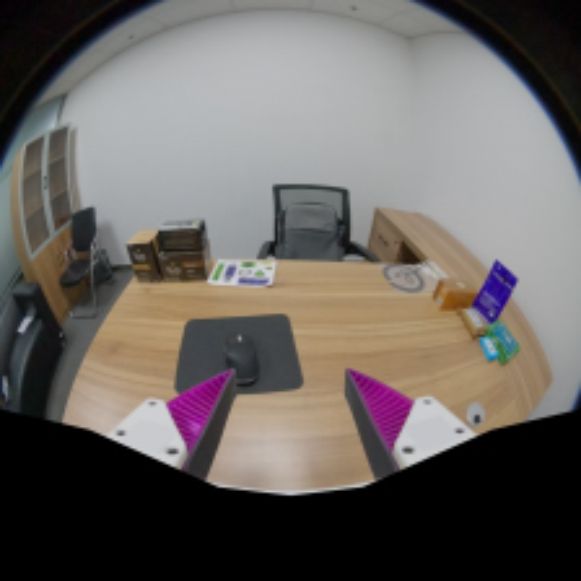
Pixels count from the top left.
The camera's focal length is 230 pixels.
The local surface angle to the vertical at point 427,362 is 90°.
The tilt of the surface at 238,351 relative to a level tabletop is 4°.
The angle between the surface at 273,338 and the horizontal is 1°.
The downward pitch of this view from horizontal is 38°.
